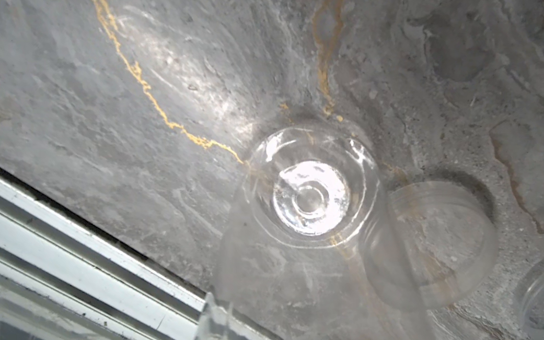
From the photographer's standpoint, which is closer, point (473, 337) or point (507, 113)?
point (507, 113)

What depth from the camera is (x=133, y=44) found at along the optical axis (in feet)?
0.48

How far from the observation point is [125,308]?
0.692 feet

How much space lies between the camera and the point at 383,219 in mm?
169

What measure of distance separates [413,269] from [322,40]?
122 mm

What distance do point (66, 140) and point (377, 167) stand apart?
0.14 m

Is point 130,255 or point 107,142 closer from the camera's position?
point 107,142

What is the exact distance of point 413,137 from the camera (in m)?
0.15

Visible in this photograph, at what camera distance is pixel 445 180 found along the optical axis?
158mm

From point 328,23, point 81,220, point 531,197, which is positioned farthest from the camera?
point 81,220

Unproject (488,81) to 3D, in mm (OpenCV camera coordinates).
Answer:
(90, -34, 137)

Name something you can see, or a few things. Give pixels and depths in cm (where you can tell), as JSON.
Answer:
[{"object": "empty jar", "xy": [308, 270]}, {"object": "lid", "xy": [435, 248], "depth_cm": 17.5}]

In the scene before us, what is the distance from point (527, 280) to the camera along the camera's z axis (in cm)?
17.9

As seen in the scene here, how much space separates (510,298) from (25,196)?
0.26m

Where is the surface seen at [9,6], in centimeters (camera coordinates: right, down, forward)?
(-9.4, -5.5, 14.7)

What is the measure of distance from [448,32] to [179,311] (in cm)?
19.4

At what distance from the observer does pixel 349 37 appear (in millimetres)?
136

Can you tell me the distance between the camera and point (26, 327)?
220 mm
